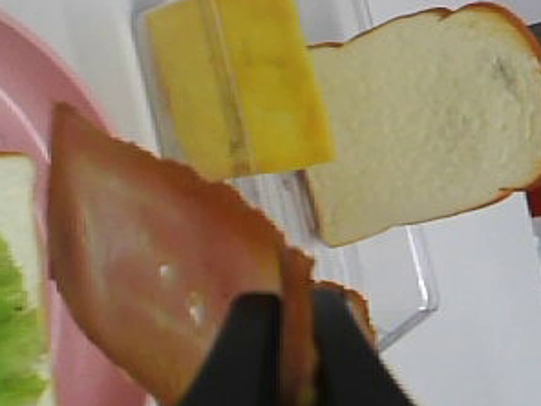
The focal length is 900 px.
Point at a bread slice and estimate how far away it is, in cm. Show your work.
Location: (441, 96)
Edges: (398, 20), (451, 213)
Apparent span = √((451 - 398)² + (213 - 20)²) = 200 px
Physical span ≈ 9.9 cm
Depth = focal length · physical span / apparent span = 900 · 9.9 / 200 = 44.5 cm
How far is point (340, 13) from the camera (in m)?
0.477
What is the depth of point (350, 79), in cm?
45.6
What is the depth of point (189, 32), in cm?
38.2
